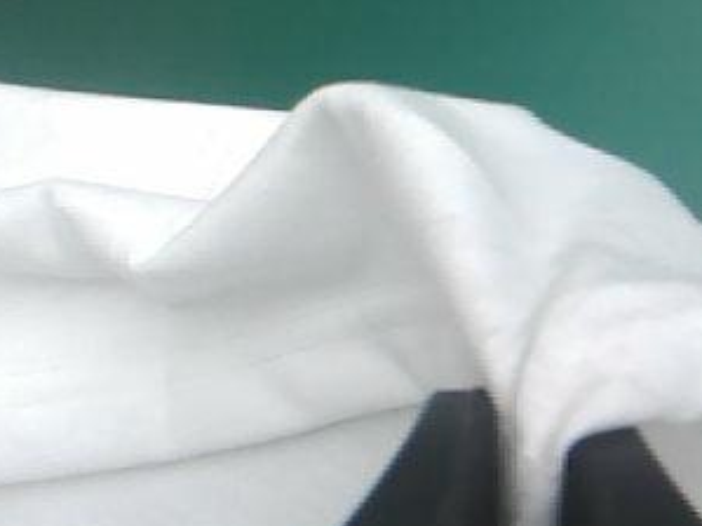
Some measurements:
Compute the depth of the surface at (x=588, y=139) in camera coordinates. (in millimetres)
223 millimetres.
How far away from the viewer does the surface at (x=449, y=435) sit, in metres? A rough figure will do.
0.11 metres.
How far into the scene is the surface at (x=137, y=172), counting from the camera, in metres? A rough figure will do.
0.24 metres.
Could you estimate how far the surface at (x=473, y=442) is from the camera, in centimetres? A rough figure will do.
10 centimetres.
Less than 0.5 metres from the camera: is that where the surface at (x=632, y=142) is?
Yes.
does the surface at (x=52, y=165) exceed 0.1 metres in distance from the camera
Yes.
